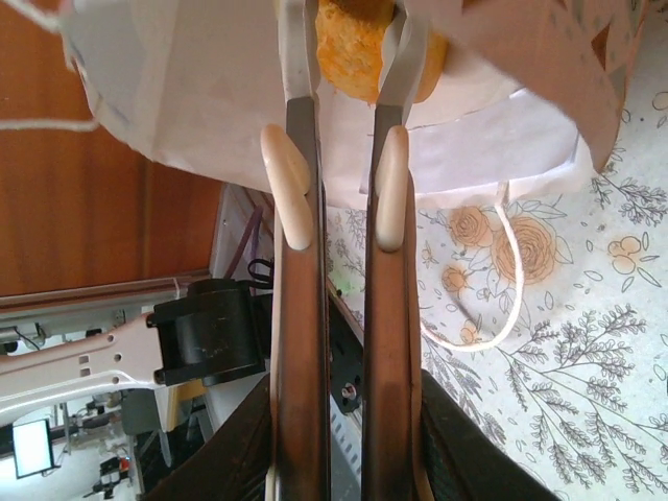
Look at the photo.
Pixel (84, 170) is 18.8cm above the table.
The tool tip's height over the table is 16.3cm.
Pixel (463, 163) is 1.8cm above the table.
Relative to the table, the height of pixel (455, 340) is 0.0cm.
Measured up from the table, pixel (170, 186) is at 7.8cm.
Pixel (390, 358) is 16.7cm above the table.
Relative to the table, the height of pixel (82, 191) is 19.3cm.
